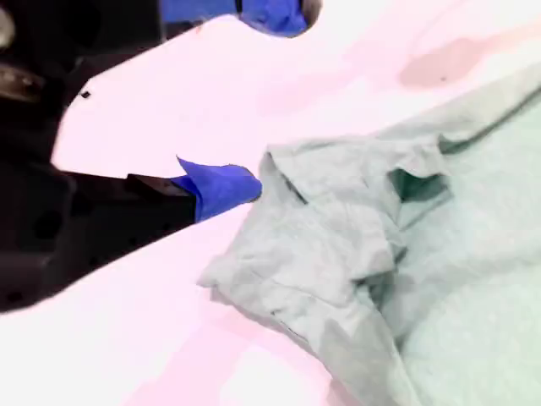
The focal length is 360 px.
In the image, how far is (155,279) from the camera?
0.260 meters

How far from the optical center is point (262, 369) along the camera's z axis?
0.177m

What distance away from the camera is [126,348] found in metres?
0.250

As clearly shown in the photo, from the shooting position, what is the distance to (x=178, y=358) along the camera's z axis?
0.708 ft

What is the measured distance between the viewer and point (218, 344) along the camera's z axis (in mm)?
201

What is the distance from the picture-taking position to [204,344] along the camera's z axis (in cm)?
20.7

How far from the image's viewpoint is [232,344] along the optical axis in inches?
7.65
